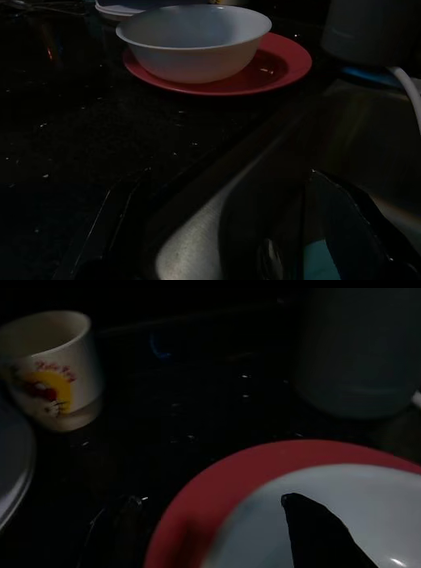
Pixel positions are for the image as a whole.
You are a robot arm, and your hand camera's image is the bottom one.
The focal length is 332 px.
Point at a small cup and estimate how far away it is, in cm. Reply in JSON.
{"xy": [49, 368], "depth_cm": 25.2}
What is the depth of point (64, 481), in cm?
26.4
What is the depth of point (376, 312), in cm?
22.3
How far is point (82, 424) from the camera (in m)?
0.30
